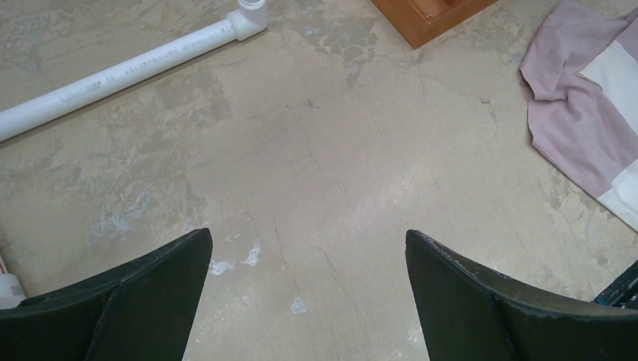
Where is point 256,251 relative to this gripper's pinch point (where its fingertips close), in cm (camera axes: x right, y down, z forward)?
(-6.4, 5.0, 20.0)

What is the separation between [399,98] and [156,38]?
1.047 feet

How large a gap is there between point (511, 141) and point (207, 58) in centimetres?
39.9

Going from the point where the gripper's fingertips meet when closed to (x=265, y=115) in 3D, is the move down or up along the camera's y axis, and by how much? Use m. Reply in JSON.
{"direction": "up", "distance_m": 0.105}

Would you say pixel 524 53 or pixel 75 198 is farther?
pixel 524 53

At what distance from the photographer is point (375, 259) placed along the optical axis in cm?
35.5

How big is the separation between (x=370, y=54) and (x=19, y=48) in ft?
1.422

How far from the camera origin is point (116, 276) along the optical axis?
90 millimetres

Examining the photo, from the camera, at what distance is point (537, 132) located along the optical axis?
1.360ft

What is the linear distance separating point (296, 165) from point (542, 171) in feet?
1.008

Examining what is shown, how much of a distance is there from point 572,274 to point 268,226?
352 mm

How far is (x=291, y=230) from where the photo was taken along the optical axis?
1.171ft

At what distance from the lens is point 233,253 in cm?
34.5

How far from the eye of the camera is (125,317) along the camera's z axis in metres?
0.083

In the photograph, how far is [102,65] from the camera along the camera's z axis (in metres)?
0.394

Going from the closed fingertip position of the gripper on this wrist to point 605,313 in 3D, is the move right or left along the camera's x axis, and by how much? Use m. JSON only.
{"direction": "right", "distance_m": 0.050}

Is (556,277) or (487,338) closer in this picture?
(487,338)

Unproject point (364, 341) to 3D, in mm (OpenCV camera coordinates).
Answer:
(42, 163, 332)

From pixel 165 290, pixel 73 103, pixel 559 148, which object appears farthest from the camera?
pixel 559 148

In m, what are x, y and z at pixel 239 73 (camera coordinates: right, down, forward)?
(-0.105, -0.136, 0.406)

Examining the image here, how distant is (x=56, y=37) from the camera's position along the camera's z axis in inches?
15.72

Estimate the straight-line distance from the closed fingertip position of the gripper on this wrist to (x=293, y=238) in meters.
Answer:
0.211

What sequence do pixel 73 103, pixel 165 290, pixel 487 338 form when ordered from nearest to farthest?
1. pixel 487 338
2. pixel 165 290
3. pixel 73 103

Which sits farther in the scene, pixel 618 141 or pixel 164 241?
pixel 618 141

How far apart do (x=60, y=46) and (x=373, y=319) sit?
49.2 centimetres

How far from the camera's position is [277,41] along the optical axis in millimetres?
423

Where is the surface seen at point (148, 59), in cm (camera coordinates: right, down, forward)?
(-20.2, -14.1, 37.2)
